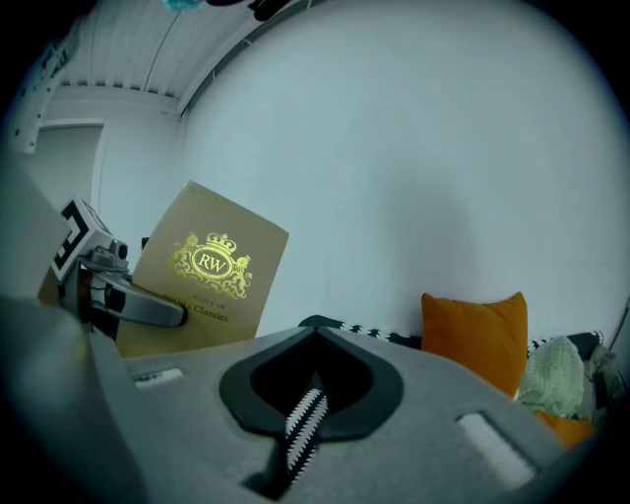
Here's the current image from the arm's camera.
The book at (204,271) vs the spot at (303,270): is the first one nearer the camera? yep
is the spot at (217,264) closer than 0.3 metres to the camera yep
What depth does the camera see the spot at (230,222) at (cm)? approximately 18.0 centimetres
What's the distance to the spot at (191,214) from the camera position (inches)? approximately 5.9 inches
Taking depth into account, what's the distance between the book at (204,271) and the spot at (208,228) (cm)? approximately 5.3 centimetres
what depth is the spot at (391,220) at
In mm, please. approximately 421 millimetres
